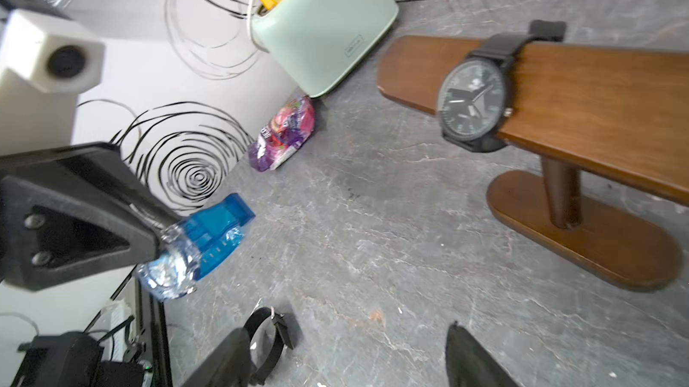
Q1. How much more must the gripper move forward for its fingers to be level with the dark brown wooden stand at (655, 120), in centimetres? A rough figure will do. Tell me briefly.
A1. That'd be 4 cm.

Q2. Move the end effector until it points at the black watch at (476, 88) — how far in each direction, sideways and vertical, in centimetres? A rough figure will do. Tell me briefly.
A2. Roughly 6 cm right and 6 cm up.

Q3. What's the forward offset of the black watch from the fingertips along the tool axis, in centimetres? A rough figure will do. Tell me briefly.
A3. Approx. 9 cm.

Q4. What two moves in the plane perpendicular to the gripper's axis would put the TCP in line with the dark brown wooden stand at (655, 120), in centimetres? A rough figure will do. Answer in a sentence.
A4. It's 11 cm right and 6 cm up in the gripper's frame.

